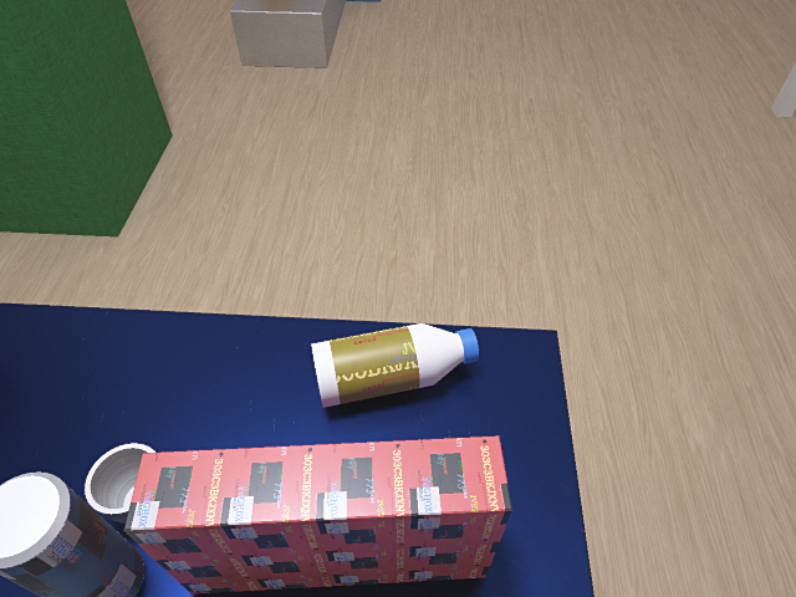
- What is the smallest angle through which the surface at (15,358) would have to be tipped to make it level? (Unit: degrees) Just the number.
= 0
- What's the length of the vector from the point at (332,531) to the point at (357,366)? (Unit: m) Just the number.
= 0.167
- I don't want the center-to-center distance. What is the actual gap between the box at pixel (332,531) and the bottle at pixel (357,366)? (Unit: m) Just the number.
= 0.090
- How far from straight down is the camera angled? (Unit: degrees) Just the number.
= 40
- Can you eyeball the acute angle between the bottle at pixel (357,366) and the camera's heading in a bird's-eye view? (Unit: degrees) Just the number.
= 77
